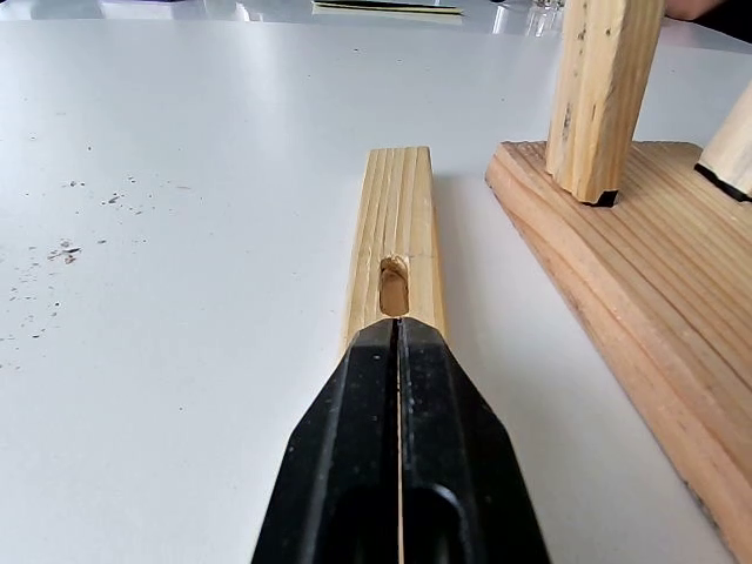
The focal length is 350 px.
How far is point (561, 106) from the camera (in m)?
0.158
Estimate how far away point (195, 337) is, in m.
0.127
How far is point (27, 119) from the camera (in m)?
0.224
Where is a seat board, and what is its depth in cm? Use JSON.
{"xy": [635, 269], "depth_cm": 13.7}
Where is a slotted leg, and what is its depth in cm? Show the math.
Location: (395, 222)
Edge pixels: (353, 250), (437, 243)
Apparent span = sqrt((437 - 353)**2 + (250 - 243)**2) = 84 px
Real span ~ 3.3 cm
Depth = focal length * real span / apparent span = 350 * 3.3 / 84 = 13.8 cm
